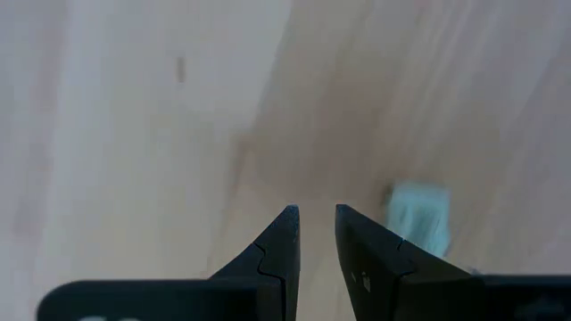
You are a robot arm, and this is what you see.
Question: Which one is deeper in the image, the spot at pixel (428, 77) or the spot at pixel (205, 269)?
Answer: spot at pixel (205, 269)

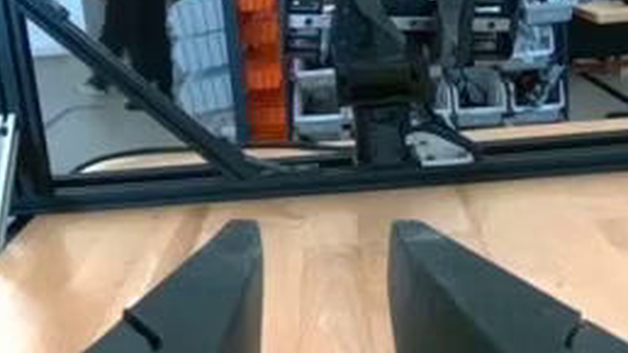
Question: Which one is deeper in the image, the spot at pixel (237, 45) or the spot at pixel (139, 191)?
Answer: spot at pixel (237, 45)

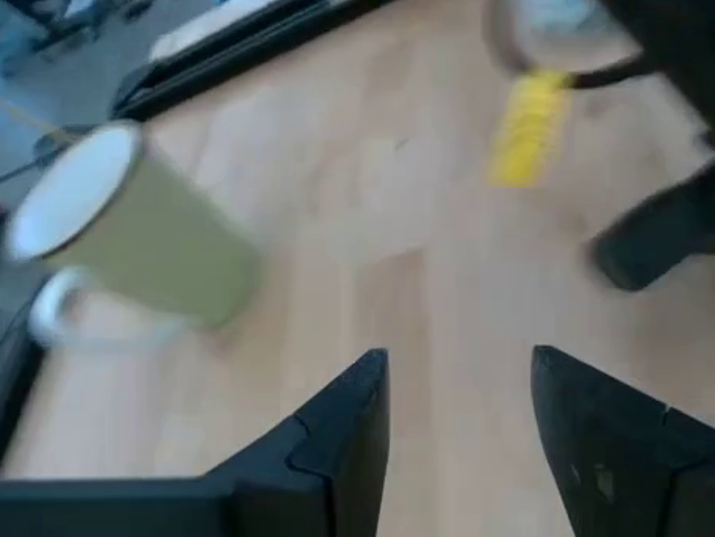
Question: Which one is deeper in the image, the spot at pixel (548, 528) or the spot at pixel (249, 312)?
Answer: spot at pixel (249, 312)

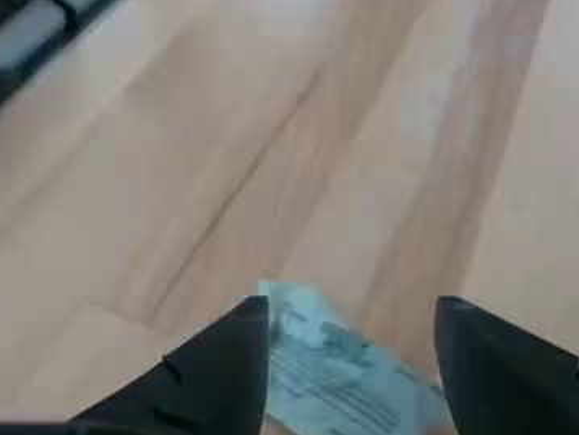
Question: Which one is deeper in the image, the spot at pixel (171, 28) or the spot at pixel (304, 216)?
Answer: spot at pixel (171, 28)

